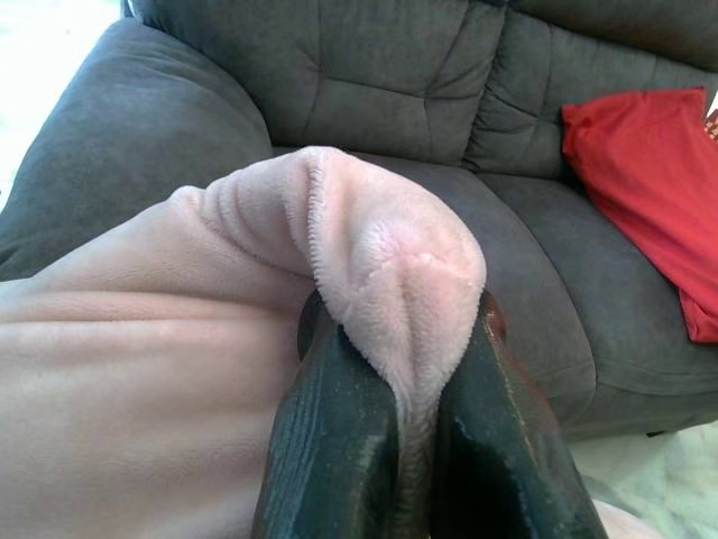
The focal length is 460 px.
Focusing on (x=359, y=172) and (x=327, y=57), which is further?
(x=327, y=57)

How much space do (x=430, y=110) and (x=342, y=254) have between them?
89.6 cm

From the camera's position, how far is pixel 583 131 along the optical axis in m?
0.98

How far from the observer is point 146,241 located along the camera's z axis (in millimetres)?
110

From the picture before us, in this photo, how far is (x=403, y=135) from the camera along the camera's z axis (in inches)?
34.95

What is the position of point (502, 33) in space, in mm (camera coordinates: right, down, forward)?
(279, -469, 917)

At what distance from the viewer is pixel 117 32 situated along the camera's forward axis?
0.69m

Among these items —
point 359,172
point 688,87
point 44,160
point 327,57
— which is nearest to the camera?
point 359,172

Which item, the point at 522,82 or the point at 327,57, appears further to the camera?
the point at 522,82

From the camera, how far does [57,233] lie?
13.21 inches

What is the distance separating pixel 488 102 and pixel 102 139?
2.518 feet

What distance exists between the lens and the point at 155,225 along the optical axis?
11.1 centimetres

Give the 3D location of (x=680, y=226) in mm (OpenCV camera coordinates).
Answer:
(597, -74, 854)

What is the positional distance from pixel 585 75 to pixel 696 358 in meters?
0.61

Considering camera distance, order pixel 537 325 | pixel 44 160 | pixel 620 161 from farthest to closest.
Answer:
pixel 620 161 > pixel 537 325 > pixel 44 160

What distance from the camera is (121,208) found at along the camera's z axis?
0.36 metres

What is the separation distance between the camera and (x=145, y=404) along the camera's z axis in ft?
0.30

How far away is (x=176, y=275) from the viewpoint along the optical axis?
0.353ft

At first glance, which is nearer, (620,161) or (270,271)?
(270,271)

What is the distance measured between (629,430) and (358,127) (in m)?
0.81

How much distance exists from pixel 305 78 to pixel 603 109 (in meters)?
0.66

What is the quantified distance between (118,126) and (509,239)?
594 mm

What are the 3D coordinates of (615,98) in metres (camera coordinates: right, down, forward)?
(0.559, -0.372, 1.008)
